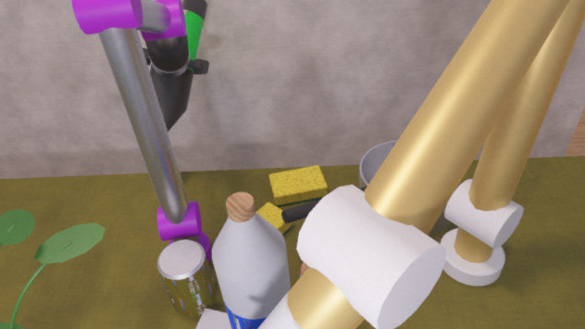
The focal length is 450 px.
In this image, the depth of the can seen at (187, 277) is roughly 0.654 m.
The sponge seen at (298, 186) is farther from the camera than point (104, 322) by 0.168 m.
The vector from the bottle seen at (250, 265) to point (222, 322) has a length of 0.246 m.
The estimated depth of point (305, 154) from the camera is 1.287 m.
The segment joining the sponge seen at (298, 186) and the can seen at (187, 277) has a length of 0.313 m.
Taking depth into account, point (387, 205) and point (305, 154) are 0.963 m apart.
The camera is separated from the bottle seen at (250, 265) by 0.491 m.
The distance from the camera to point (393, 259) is 0.295 m.
